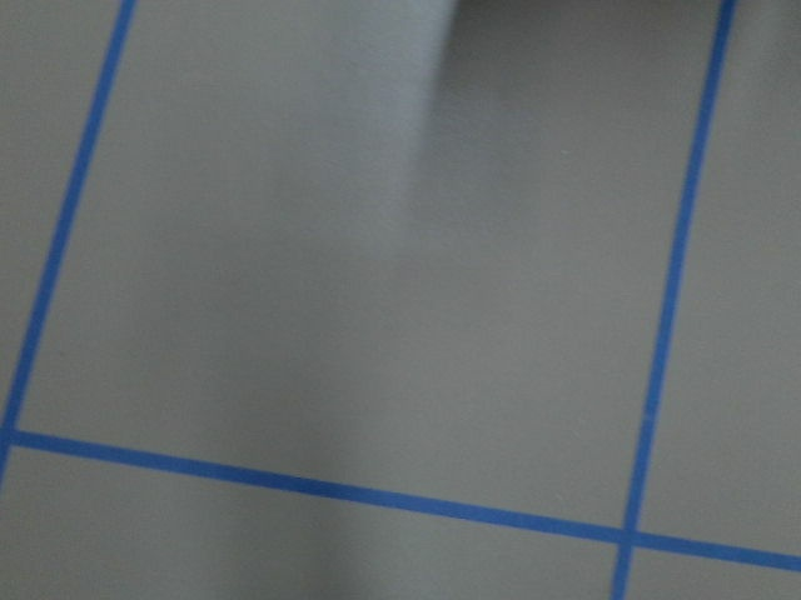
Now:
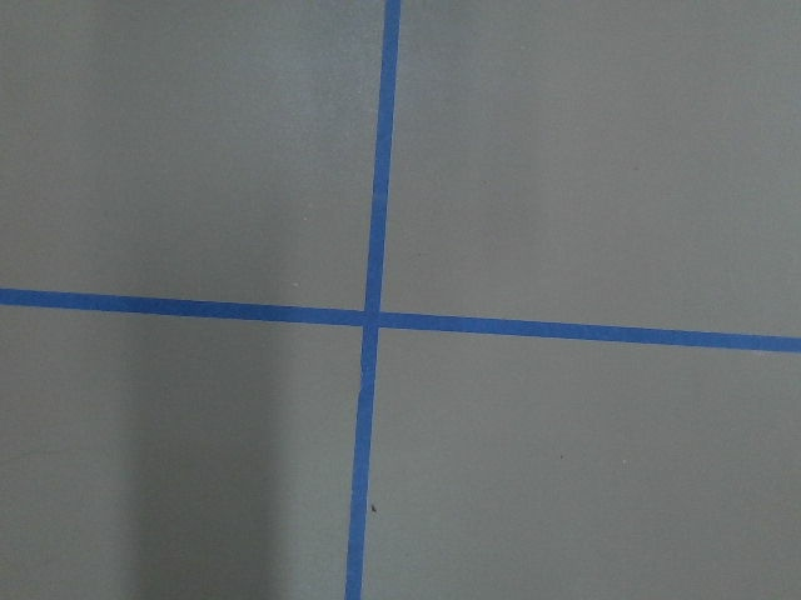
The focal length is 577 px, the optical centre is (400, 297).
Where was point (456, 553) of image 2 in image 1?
out of view
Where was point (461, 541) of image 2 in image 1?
out of view
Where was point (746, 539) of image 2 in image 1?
out of view
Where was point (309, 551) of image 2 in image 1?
out of view
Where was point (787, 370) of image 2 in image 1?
out of view
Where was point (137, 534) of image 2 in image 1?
out of view
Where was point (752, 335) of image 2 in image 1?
out of view
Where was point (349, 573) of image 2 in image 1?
out of view
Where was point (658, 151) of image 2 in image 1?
out of view
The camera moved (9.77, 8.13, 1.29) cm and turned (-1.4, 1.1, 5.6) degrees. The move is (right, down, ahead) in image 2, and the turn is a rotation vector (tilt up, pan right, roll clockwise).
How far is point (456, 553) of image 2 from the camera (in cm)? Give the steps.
In image 1: out of view, so can't triangulate
Depth ≈ 36.8 cm
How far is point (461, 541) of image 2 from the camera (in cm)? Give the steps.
In image 1: out of view, so can't triangulate
Depth ≈ 36.8 cm
